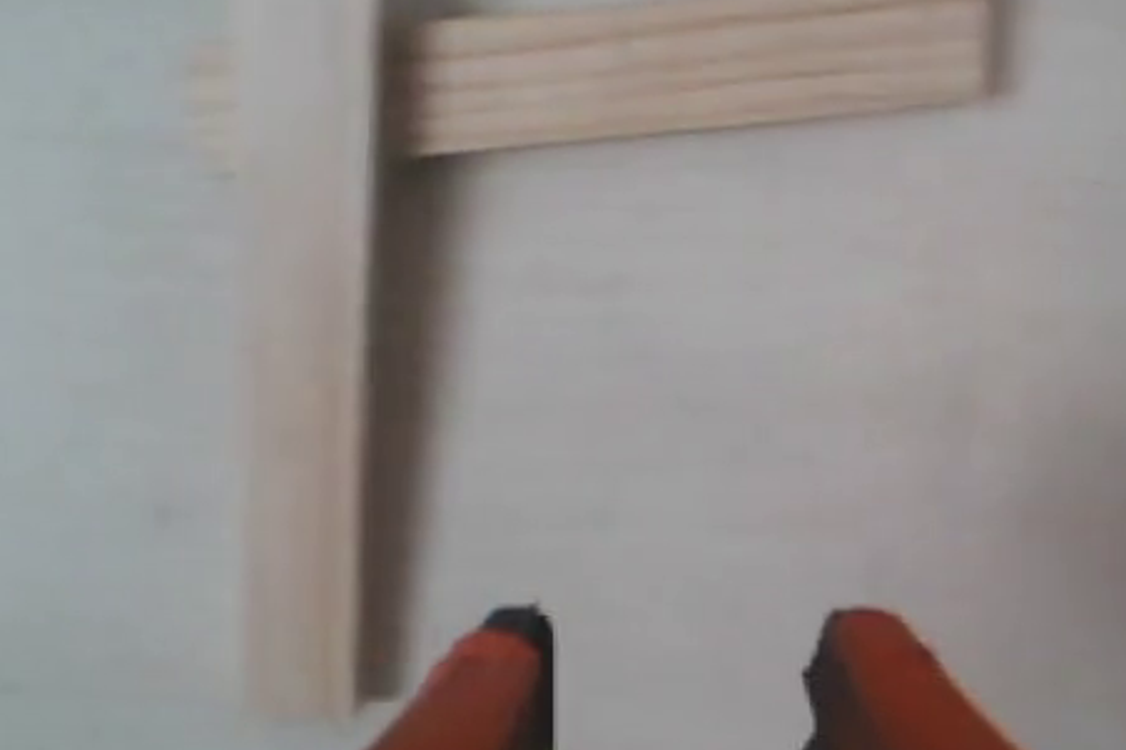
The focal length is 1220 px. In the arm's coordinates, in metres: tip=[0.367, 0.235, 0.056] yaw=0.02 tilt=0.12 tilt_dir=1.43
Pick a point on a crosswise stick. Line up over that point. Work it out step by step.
Crosswise stick: at (691, 56)
Spot straight below the gripper: (681, 466)
Error right in the image ≈ 0.000 m
Error up in the image ≈ 0.062 m
Image right, in the arm's axes = (cos(yaw), sin(yaw)) = (cos(0.02), sin(0.02)) = (1.000, 0.020)
Image up, in the arm's axes = (-sin(yaw), cos(yaw)) = (-0.020, 1.000)
Move = error right × image right + error up × image up = 0.000 × (1.000, 0.020) + 0.062 × (-0.020, 1.000) = (-0.001, 0.062) m
New position = tip + move = (0.367, 0.235) + (-0.001, 0.062) = (0.366, 0.297) m
Distance to move = √((-0.001)² + 0.062²) = 0.062 m
Already lined up (within 0.02 m)? 0.062 ≥ 0.02, so no
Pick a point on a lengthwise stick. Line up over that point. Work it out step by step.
Lengthwise stick: at (307, 325)
Spot straight below the gripper: (681, 466)
Error right in the image ≈ -0.053 m
Error up in the image ≈ 0.025 m
Image right, in the arm's axes = (cos(yaw), sin(yaw)) = (cos(0.02), sin(0.02)) = (1.000, 0.020)
Image up, in the arm's axes = (-sin(yaw), cos(yaw)) = (-0.020, 1.000)
Move = error right × image right + error up × image up = -0.053 × (1.000, 0.020) + 0.025 × (-0.020, 1.000) = (-0.053, 0.024) m
New position = tip + move = (0.367, 0.235) + (-0.053, 0.024) = (0.314, 0.259) m
Distance to move = √((-0.053)² + 0.024²) = 0.058 m
Already lined up (within 0.02 m)? 0.058 ≥ 0.02, so no
